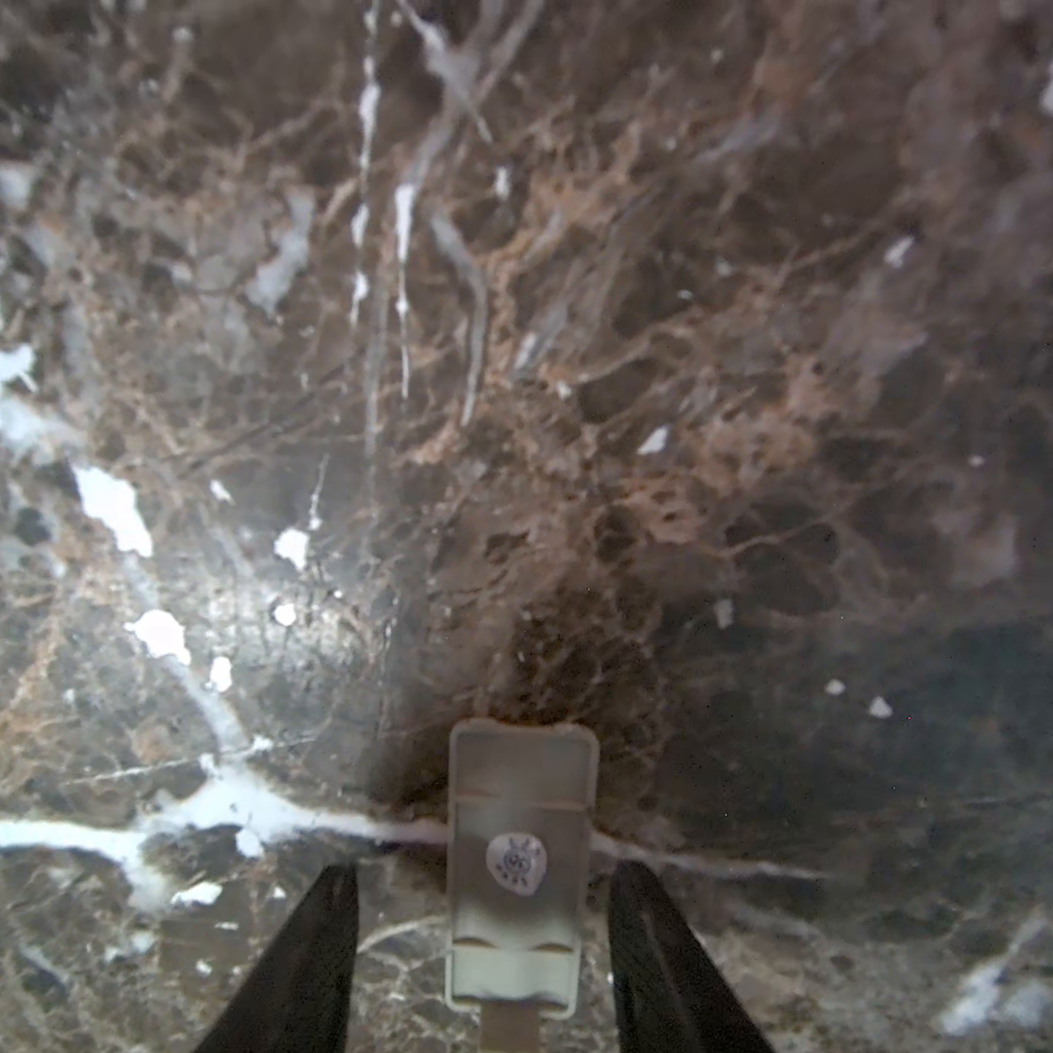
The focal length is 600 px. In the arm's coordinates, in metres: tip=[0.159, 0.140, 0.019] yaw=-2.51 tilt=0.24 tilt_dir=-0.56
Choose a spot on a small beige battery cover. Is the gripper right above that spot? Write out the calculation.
Small beige battery cover: pixel (524, 773)
Going straight down, the gripper lands at: (473, 881)
Gap right in the picture ≈ 0.007 m
Gap up in the picture ≈ 0.017 m
Picture right, in the arm's axes = (cos(yaw), sin(yaw)) = (cos(-2.51), sin(-2.51)) = (-0.807, -0.590)
Picture up, in the arm's axes = (-sin(yaw), cos(yaw)) = (0.590, -0.807)
Move = gap right × picture right + gap up × picture up = 0.007 × (-0.807, -0.590) + 0.017 × (0.590, -0.807) = (0.004, -0.018) m
Goal = tip + move = (0.159, 0.140) + (0.004, -0.018) = (0.163, 0.122) m
Length of the move = √(0.004² + (-0.018)²) = 0.018 m
Lined up (within 0.02 m)? 0.018 < 0.02, so yes
